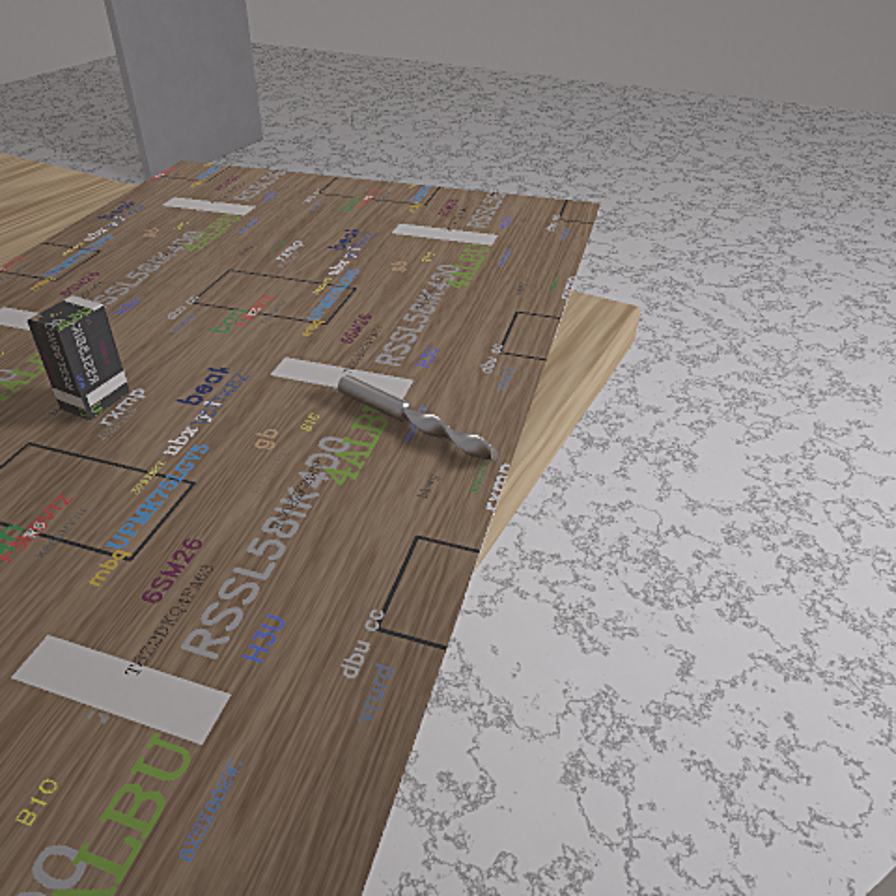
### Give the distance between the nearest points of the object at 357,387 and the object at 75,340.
11.0 cm.

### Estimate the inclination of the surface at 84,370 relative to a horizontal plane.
90 deg.

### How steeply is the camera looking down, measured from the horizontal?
39 deg.

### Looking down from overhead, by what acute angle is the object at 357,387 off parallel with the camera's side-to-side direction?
36 deg.

